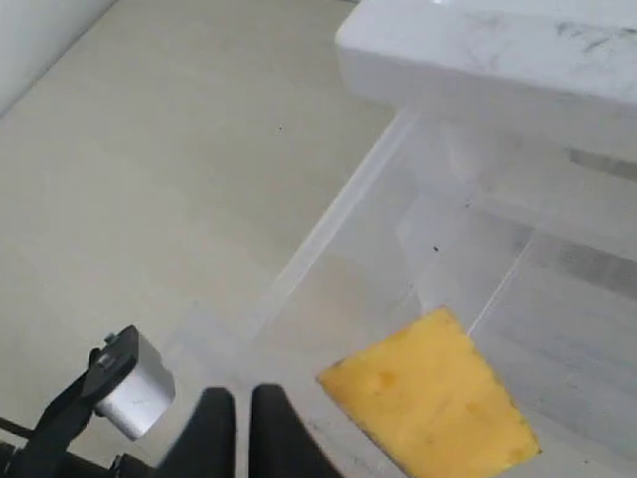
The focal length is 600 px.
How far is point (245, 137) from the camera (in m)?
0.52
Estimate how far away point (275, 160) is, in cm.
48.6
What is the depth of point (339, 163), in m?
0.46
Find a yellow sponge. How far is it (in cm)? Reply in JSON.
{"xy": [429, 417], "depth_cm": 15.0}
